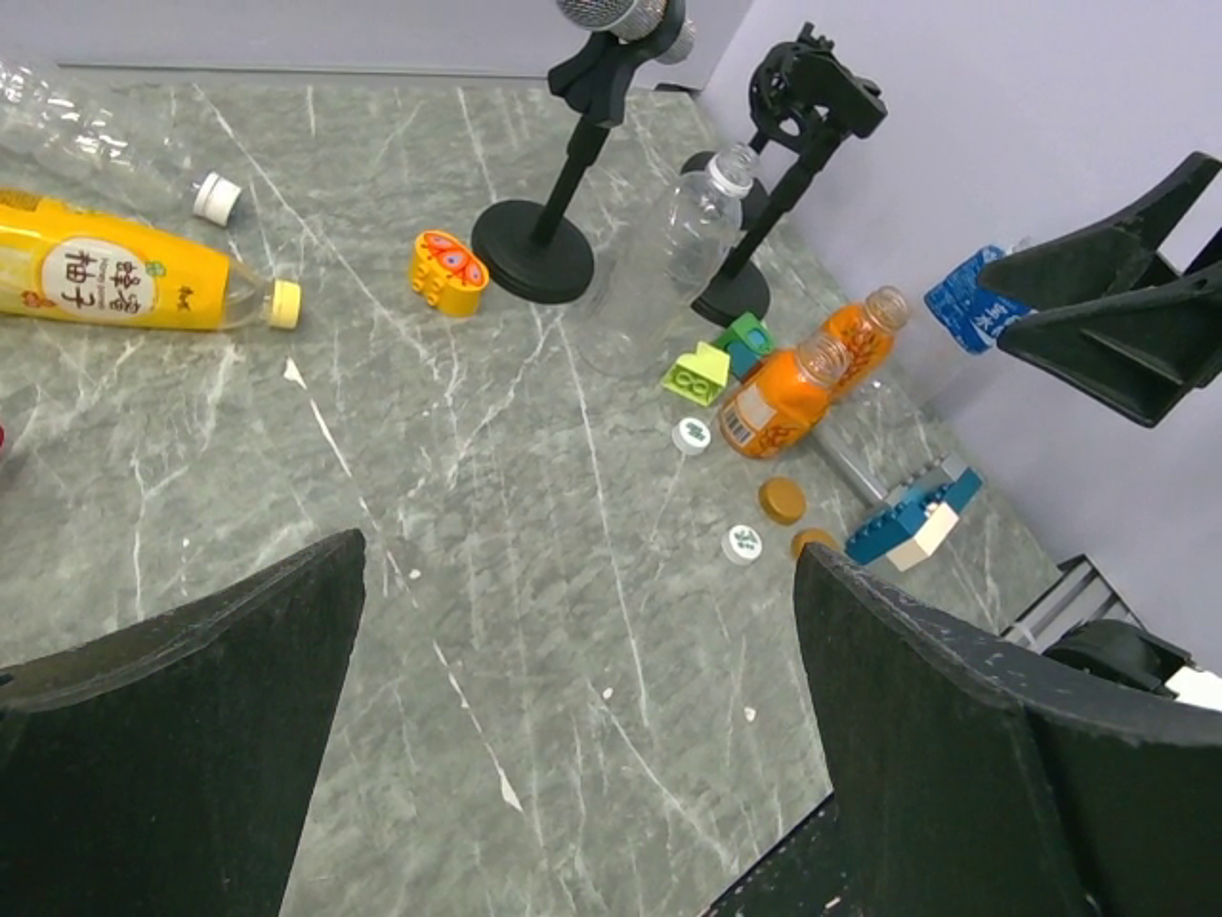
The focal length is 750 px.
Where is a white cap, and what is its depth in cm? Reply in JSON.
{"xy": [218, 195], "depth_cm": 51.1}
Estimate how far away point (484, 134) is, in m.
0.712
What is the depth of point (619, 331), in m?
0.582
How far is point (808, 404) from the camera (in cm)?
58.4
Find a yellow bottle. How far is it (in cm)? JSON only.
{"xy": [73, 266], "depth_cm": 41.2}
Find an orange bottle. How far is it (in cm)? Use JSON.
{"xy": [867, 325], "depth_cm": 65.3}
